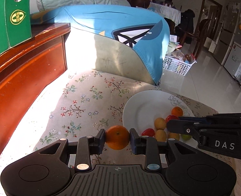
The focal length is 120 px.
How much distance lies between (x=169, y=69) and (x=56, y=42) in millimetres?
1163

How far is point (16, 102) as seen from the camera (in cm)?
20.6

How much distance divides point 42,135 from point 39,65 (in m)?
0.179

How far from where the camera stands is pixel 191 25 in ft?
5.921

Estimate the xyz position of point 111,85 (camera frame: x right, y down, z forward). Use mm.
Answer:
(-25, -36, 348)

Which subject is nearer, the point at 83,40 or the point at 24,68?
the point at 24,68

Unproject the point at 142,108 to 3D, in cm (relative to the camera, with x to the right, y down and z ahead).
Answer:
(5.4, 2.7, 29.6)

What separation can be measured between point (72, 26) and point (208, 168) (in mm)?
421

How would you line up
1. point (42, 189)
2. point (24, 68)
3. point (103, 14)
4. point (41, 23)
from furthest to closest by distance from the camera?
point (41, 23)
point (103, 14)
point (24, 68)
point (42, 189)

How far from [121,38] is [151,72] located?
0.132 meters

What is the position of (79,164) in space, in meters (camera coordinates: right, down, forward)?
(-0.024, 0.039, 0.061)

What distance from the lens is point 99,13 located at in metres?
0.267

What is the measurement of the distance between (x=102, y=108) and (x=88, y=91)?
0.068 meters

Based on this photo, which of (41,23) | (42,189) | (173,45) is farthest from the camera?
(173,45)

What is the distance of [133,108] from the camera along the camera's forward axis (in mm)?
286

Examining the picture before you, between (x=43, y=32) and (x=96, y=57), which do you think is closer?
(x=43, y=32)

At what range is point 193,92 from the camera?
993 mm

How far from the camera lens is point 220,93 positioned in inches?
44.59

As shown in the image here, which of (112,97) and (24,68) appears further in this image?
(112,97)

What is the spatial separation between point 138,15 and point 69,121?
12.10 inches

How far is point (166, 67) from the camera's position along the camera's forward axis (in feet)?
3.930

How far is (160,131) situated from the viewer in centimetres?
23.2

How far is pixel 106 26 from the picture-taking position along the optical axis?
0.287 meters
